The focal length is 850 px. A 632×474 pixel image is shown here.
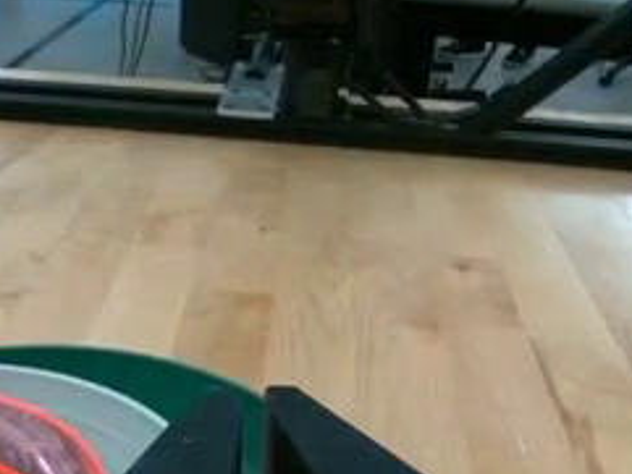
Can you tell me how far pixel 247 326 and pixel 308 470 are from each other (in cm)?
38.6

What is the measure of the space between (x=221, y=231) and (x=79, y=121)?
0.26 meters

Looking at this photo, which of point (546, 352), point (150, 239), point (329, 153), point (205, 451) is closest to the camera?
point (205, 451)

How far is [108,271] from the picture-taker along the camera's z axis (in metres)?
0.51

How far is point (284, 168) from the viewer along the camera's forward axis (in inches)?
27.88

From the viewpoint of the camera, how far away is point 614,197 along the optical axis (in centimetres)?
70.9

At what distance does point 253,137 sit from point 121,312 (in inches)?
13.25

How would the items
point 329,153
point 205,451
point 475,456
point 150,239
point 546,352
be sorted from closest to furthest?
point 205,451
point 475,456
point 546,352
point 150,239
point 329,153

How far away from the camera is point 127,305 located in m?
0.47

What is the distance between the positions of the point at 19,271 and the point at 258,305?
0.483ft

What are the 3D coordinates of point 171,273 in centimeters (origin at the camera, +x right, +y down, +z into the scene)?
(-8.9, 2.3, 51.4)

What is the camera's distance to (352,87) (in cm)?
79.1

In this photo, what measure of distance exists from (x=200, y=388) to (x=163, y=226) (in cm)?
27.5

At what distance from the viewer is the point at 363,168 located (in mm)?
724

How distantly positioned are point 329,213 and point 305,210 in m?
0.02

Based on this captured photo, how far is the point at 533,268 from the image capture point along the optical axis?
0.57 m

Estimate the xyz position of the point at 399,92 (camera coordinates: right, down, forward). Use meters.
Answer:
(0.070, -0.126, 0.781)

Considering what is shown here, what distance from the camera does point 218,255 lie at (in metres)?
0.54

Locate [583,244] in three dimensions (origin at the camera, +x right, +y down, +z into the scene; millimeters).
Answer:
(179, 7, 619)

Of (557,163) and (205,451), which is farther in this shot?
(557,163)

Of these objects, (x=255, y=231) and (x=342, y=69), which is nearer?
(x=255, y=231)

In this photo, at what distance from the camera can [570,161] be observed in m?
0.78

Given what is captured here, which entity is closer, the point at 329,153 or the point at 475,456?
the point at 475,456
